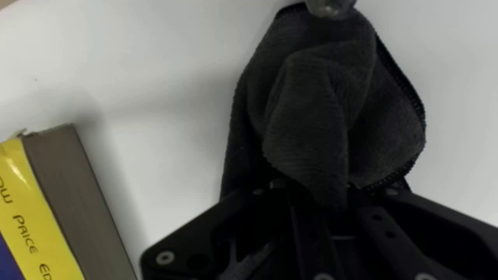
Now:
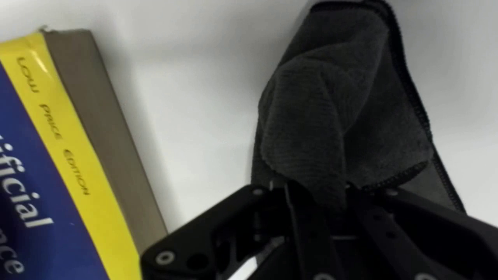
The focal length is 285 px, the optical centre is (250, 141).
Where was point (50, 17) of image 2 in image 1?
[29, 114]
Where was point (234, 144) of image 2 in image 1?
hidden
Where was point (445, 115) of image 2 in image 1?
[446, 172]
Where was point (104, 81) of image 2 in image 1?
[87, 175]
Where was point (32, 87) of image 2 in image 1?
[4, 197]
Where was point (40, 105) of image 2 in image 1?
[14, 217]
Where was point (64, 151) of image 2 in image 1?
[40, 267]
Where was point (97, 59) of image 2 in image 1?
[80, 153]
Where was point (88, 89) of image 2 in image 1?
[70, 189]
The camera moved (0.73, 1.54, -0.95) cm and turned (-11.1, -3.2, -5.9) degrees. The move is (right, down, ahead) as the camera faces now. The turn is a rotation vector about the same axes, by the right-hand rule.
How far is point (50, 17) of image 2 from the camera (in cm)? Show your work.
Match in image 1: (29, 114)
Lens distortion: small
Without the rotation = (29, 114) rotated by (11.1, 3.2, 5.9) degrees = (51, 37)
Disparity in y = 37 - 17 = 20 px
Pixels from centre = 37 - 141 = -104 px
Depth = (focal length * move down - pixels from centre * move ahead) / disparity = (285 * 1.54 - (-104) * (-0.95)) / 20 = (438.9 - 98.8) / 20 = 340.1 / 20 = 17.0 cm
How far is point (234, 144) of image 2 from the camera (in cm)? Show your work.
Match in image 1: hidden, so can't triangulate
Estimated depth ~ 19.5 cm
